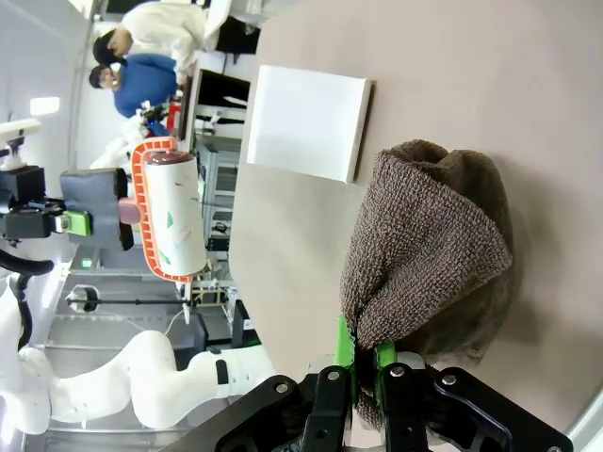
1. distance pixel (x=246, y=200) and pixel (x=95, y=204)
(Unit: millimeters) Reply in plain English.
A straight line from pixel (x=246, y=200) to pixel (x=95, y=204) would be 416 mm long.
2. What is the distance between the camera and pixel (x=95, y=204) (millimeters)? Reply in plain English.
Pixel (x=95, y=204) sits 288 mm from the camera.
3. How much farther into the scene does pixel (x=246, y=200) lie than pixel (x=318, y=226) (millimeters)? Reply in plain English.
Seen from the camera, pixel (x=246, y=200) lies further off than pixel (x=318, y=226) by about 285 mm.
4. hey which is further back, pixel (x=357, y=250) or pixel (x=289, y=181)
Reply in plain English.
From the camera's viewpoint, the farther of pixel (x=357, y=250) and pixel (x=289, y=181) is pixel (x=289, y=181).
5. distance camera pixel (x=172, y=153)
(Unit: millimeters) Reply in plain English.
The distance between the camera and pixel (x=172, y=153) comes out to 261 mm.
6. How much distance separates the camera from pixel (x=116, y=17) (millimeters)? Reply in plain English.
From the lens, pixel (x=116, y=17) is about 4199 mm away.
